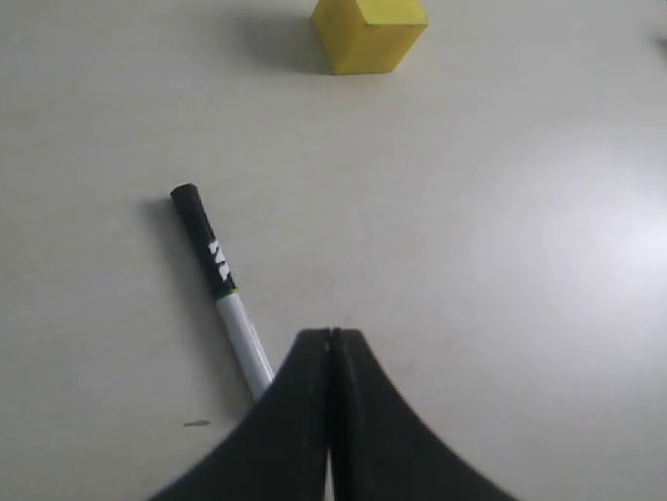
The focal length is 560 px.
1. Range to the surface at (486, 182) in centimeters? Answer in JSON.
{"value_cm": 46.7}
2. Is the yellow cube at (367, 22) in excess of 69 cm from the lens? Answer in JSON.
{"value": false}
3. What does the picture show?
A marker with a black end and a pale body lies on a light surface near a yellow block, with dark gripper fingers at the bottom edge.
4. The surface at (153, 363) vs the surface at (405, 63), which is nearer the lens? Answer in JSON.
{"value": "surface at (153, 363)"}
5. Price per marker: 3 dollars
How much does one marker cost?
One marker costs 3 dollars.
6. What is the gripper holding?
It doesn't appear to be holding anything, though its fingers overlap one end of the marker in view.
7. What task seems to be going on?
The gripper may be about to pick up the marker, though the photo alone doesn't make that certain.
